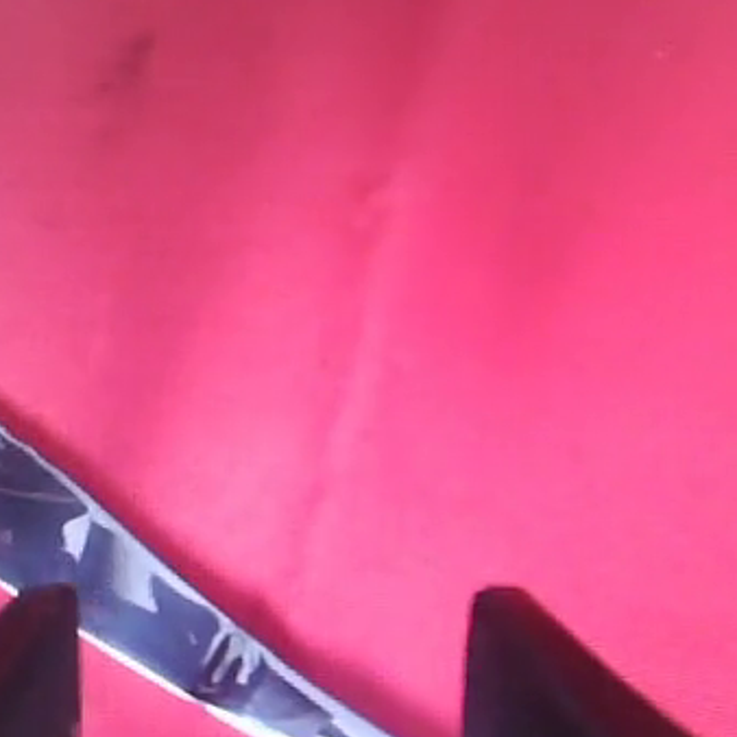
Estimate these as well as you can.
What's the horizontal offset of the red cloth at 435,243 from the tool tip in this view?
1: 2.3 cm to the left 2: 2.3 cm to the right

2

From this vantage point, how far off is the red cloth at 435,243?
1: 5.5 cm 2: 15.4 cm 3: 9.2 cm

2

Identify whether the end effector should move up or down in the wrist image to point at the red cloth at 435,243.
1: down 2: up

2

